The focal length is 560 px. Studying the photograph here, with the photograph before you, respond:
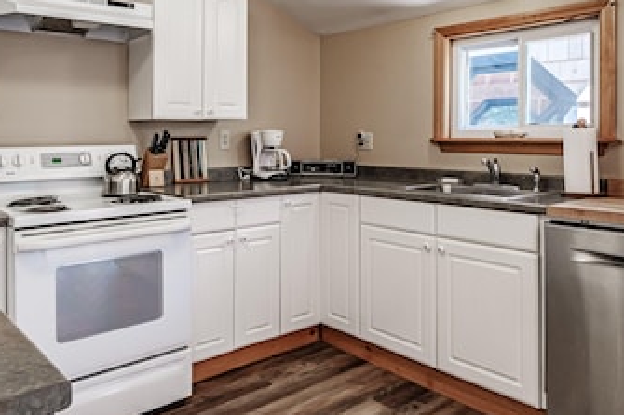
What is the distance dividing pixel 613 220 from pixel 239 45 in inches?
81.2

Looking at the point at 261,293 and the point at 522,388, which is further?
the point at 261,293

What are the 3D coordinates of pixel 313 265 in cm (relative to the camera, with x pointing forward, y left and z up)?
(329, 0, -32)

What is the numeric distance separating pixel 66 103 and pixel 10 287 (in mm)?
1139

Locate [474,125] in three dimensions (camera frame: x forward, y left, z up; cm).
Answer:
(329, -91, 48)

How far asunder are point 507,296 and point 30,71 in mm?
2463

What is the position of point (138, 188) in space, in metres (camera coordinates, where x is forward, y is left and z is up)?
(2.91, 0.92, 0.10)

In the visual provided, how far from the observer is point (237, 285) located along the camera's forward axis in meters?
2.93

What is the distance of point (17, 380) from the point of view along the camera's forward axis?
0.74 m

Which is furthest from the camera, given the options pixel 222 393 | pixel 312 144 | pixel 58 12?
pixel 312 144

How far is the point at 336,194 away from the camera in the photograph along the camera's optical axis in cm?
320

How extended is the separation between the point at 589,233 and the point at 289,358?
1.69 meters

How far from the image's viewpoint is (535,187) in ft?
9.64

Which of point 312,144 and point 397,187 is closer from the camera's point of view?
point 397,187

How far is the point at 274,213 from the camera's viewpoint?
304 cm

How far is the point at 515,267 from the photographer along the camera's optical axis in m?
2.46

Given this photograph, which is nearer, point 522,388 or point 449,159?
point 522,388

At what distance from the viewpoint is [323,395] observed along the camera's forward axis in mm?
2777

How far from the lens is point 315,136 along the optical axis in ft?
13.3

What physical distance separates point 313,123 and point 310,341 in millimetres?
1511

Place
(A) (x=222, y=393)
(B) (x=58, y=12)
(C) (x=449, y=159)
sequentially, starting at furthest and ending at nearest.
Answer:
(C) (x=449, y=159) > (A) (x=222, y=393) > (B) (x=58, y=12)

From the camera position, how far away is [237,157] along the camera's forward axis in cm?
361

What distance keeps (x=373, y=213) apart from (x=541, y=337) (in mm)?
953
